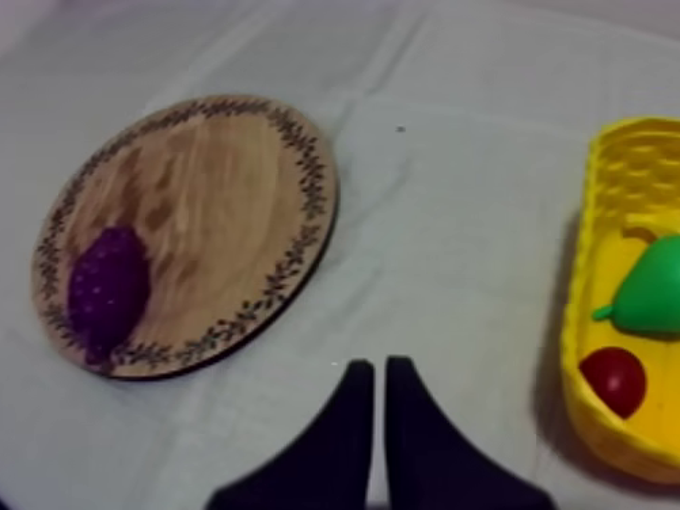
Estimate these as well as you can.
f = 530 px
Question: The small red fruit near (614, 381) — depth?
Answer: Approximately 26.8cm.

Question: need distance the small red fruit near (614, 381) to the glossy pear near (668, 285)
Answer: Approximately 7.5cm.

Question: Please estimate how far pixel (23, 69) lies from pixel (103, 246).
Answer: Approximately 54.1cm.

